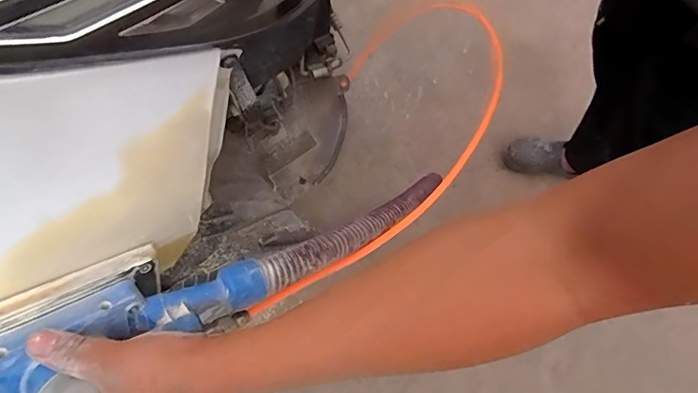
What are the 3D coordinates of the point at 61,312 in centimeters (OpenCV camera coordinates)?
(-20.6, 8.3, 33.5)

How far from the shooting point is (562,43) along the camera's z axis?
130.4 centimetres

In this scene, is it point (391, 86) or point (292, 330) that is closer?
point (292, 330)

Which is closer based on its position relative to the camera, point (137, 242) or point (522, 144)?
point (137, 242)

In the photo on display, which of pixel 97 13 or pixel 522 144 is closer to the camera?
pixel 97 13

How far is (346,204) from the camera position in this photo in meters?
1.203

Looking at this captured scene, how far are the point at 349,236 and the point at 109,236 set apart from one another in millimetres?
219

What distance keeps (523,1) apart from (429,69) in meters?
0.359

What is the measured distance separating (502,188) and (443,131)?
0.219 m

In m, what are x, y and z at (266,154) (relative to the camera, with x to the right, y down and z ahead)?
(-0.172, -0.088, 0.975)

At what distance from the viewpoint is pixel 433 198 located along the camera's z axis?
545 mm

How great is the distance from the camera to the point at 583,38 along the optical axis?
4.234 ft

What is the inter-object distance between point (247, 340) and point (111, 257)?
0.479ft

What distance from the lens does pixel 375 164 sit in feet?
4.077

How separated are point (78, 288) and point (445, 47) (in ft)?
3.831

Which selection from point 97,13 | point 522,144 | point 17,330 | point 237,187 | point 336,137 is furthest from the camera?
point 522,144

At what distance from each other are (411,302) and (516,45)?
121.4 cm

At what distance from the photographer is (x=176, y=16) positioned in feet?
1.054

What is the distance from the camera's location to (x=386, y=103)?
127.4 cm

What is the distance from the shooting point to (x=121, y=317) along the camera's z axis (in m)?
0.352

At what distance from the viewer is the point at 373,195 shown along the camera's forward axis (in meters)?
1.219

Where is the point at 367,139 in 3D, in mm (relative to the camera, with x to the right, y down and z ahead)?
(50, -152, 1254)

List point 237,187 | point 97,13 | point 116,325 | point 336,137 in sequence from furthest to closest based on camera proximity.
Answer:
point 336,137 → point 237,187 → point 116,325 → point 97,13
